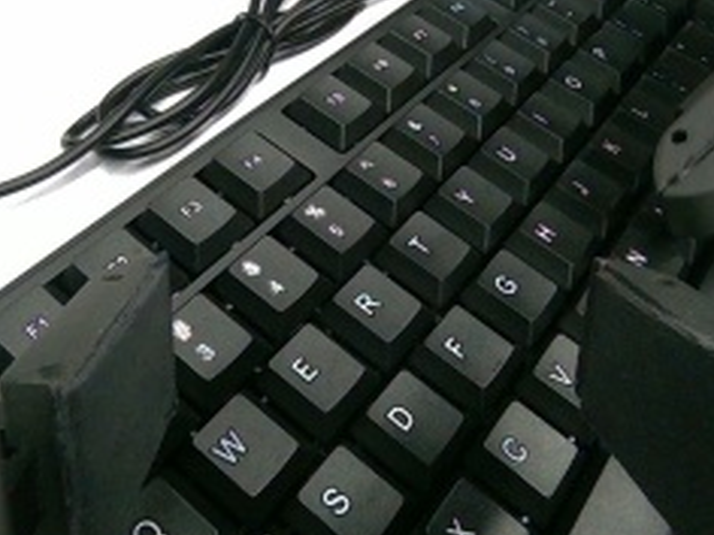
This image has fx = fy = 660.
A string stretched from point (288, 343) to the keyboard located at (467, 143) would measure 72 mm.
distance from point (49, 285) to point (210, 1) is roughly 127 mm
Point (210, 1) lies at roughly 210 mm from the camera.
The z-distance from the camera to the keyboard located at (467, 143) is 163 mm.
